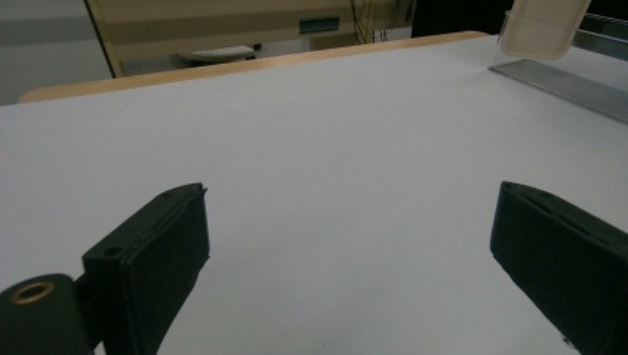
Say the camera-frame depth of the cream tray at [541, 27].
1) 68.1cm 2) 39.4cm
2)
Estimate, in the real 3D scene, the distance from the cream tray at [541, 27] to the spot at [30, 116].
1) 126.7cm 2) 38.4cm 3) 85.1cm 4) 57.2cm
4)
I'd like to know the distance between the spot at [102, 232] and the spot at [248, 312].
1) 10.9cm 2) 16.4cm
1)
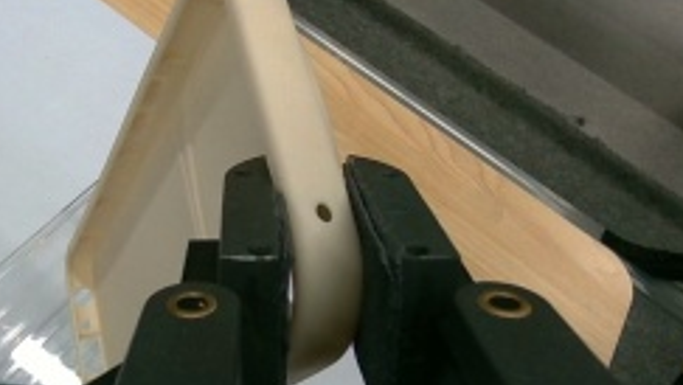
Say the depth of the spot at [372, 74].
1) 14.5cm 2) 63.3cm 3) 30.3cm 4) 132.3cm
4)
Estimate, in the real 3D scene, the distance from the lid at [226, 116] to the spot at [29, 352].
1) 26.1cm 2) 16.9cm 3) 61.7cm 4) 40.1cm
2)
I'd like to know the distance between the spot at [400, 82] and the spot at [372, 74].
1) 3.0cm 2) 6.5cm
2)
